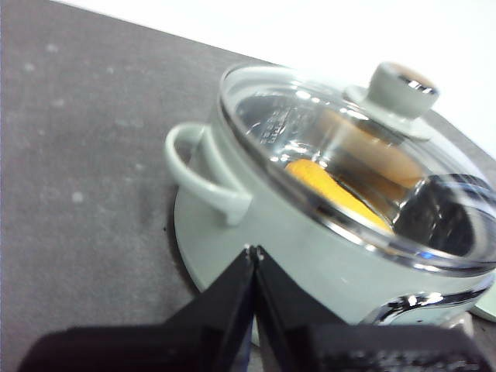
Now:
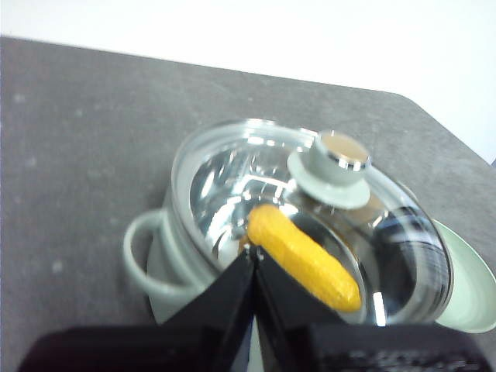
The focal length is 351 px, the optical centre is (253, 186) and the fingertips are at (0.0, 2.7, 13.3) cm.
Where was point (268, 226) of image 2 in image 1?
[306, 177]
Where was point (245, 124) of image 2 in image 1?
[293, 73]
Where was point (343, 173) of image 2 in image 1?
[412, 94]
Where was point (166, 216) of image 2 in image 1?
[209, 130]
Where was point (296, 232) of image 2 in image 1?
[334, 184]
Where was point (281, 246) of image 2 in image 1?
[319, 192]
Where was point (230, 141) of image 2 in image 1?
[278, 88]
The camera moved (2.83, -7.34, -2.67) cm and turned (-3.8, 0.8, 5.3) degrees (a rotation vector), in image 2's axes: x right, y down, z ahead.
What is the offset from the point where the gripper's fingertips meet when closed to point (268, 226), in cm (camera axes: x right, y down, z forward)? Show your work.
In image 1: (306, 177)
Lens distortion: small
Corrected for the turn = (306, 177) rotated by (3.8, -0.8, -5.3) degrees = (299, 149)
Parallax in y = 149 − 226 = -77 px
Pixels from centre = 149 − 186 = -37 px
Depth = (focal length × move down − pixels from centre × move ahead) ÷ parallax = (351 × (-7.34) − (-37) × (-2.67)) ÷ (-77) = (-2576.34 − 98.79) ÷ (-77) = -2675.13 ÷ (-77) = 34.7 cm
Right of the camera = (x − centre x) × depth ÷ focal length = (268 − 253) × 34.7 ÷ 351 = 1.5 cm
Down from the camera = (y − centre y) × depth ÷ focal length = (226 − 186) × 34.7 ÷ 351 = 4.0 cm
Offset = (right, down, depth) − fingertips = (1.5, 4.0, 34.7) − (0.0, 2.7, 13.3) = (1.5, 1.3, 21.4) cm
Between the fingers? no
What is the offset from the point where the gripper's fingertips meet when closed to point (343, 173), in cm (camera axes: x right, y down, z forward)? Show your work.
In image 1: (412, 94)
Lens distortion: small
Corrected for the turn = (412, 94) rotated by (3.8, -0.8, -5.3) degrees = (399, 55)
Parallax in y = 55 − 173 = -118 px
Pixels from centre = 55 − 186 = -131 px
Depth = (focal length × move down − pixels from centre × move ahead) ÷ parallax = (351 × (-7.34) − (-131) × (-2.67)) ÷ (-118) = (-2576.34 − 349.77) ÷ (-118) = -2926.11 ÷ (-118) = 24.8 cm
Right of the camera = (x − centre x) × depth ÷ focal length = (343 − 253) × 24.8 ÷ 351 = 6.4 cm
Down from the camera = (y − centre y) × depth ÷ focal length = (173 − 186) × 24.8 ÷ 351 = -0.9 cm
Offset = (right, down, depth) − fingertips = (6.4, -0.9, 24.8) − (0.0, 2.7, 13.3) = (6.4, -3.6, 11.5) cm
Between the fingers? no
